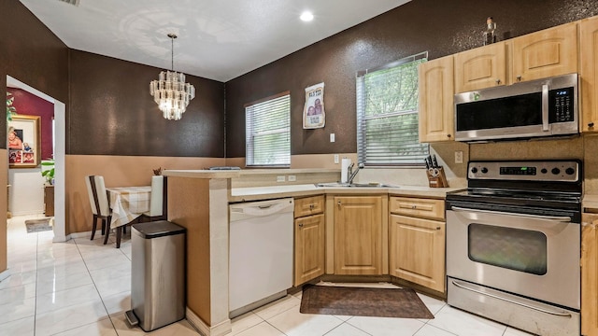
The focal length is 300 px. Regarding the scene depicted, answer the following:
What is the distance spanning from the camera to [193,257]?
208cm

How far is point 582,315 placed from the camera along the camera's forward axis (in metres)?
1.77

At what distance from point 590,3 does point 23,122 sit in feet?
28.8

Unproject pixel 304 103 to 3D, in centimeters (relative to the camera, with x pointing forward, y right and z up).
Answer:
(424, 7, 93)

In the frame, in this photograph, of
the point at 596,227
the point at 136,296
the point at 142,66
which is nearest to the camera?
the point at 596,227

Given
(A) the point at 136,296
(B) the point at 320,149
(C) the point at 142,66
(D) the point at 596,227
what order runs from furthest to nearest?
(C) the point at 142,66 → (B) the point at 320,149 → (A) the point at 136,296 → (D) the point at 596,227

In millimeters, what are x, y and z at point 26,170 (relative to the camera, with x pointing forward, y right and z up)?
(6219, -5708, -49)

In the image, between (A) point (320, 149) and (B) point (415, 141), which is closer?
(B) point (415, 141)

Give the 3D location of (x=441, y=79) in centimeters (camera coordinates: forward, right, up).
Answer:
(257, 124, 77)

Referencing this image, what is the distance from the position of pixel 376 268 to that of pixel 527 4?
2526mm

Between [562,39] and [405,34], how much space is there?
56.4 inches

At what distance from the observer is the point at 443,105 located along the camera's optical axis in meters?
2.57

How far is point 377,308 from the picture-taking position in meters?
2.30

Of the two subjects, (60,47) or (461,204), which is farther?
(60,47)

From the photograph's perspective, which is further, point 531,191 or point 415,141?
point 415,141

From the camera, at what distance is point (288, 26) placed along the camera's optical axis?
3600 mm

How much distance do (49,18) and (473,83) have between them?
180 inches

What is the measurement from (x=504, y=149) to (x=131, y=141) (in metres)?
5.05

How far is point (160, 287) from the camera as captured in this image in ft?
6.66

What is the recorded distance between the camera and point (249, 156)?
5383 mm

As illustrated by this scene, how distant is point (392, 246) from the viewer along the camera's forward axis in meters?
2.67

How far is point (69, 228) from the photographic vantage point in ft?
14.2

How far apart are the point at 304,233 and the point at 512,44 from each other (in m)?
2.16
